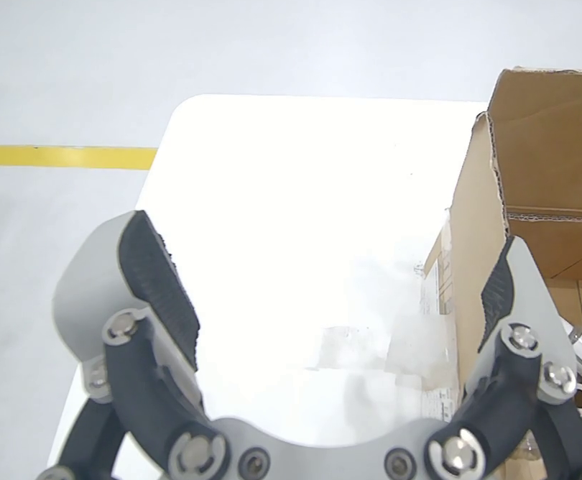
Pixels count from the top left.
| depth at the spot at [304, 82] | 141.4cm |
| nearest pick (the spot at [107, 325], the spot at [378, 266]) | the spot at [107, 325] |
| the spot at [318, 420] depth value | 37.3cm |
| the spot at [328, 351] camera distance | 39.9cm |
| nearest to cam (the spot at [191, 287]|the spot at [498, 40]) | the spot at [191, 287] |
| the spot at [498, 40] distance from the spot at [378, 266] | 153.7cm |
